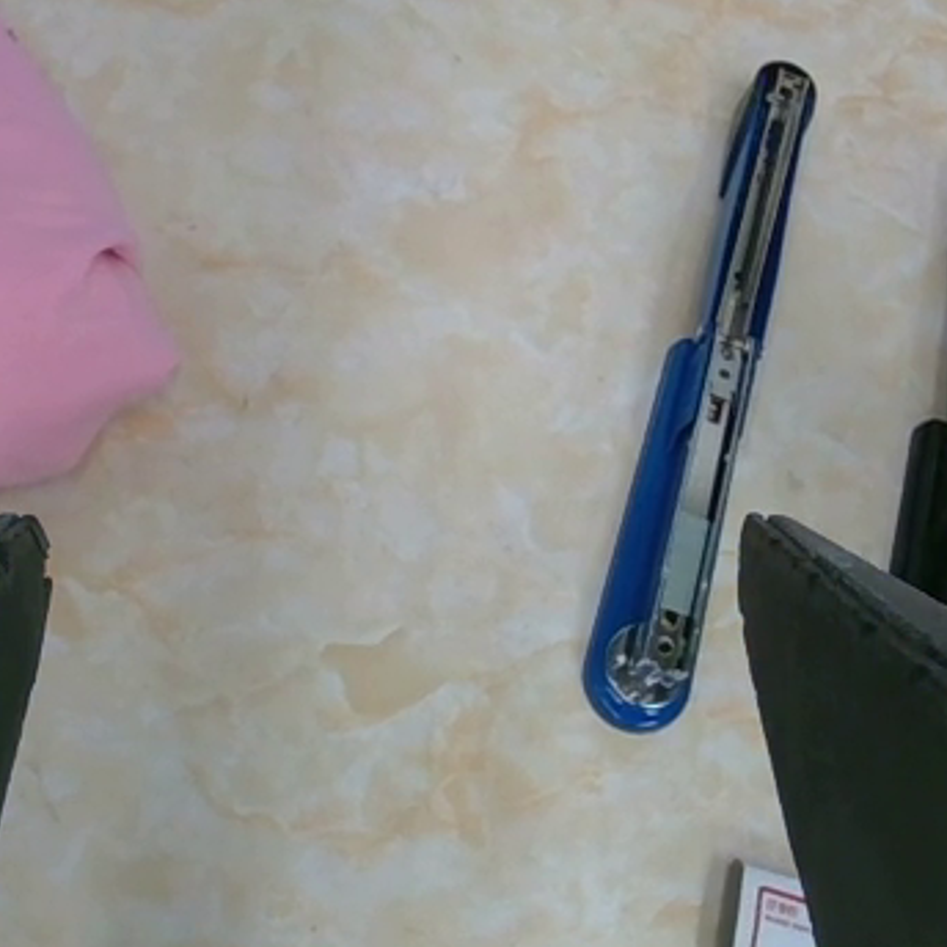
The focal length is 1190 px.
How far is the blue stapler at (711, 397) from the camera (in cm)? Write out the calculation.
True span ≈ 3.4 cm
Endpoints: (660, 385), (751, 408)
Span in pixels = √((751 − 660)² + (408 − 385)²) = 94 px
Depth = focal length × true span ÷ span in pixels = 1190 × 3.4 ÷ 94 = 43.0 cm
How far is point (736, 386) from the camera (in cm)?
43.9
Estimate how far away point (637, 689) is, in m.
0.402
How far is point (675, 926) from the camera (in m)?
0.382
